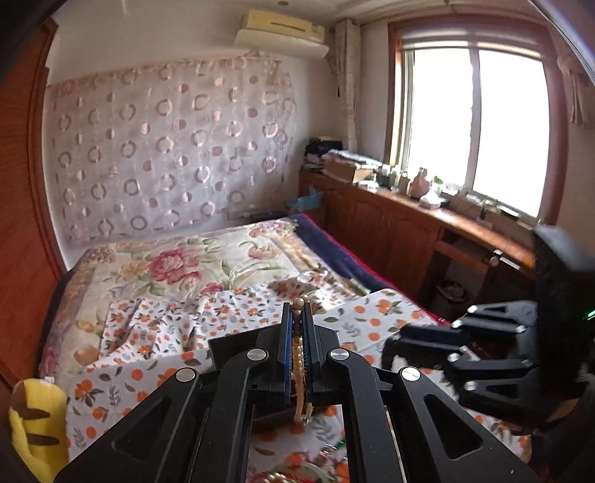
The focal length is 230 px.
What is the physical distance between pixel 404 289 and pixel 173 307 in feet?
4.70

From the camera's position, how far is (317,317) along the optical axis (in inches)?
16.26

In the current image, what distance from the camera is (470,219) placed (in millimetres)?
1206

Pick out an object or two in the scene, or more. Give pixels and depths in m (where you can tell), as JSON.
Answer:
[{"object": "cream pearl necklace", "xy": [298, 356]}, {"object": "wooden cabinet", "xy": [391, 226], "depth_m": 1.480}, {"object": "black box", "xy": [231, 347], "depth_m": 0.292}]

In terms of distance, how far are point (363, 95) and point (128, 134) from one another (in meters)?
2.14

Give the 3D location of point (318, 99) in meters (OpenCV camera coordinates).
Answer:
(0.216, -1.587, 1.966)

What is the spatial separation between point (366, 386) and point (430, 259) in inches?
56.59

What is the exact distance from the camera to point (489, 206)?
1120mm

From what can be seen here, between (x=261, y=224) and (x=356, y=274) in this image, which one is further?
(x=261, y=224)

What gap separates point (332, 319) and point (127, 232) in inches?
79.44

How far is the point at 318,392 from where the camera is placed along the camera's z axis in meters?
0.07

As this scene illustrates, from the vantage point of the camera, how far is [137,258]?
1.01 m

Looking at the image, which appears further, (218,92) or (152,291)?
(218,92)

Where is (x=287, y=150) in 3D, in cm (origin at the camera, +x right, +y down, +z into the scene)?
(-9.3, -100.3, 208.7)

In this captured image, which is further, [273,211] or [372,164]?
[273,211]

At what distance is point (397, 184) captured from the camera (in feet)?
5.56

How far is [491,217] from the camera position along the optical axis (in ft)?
3.59

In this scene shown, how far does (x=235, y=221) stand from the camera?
216.8cm
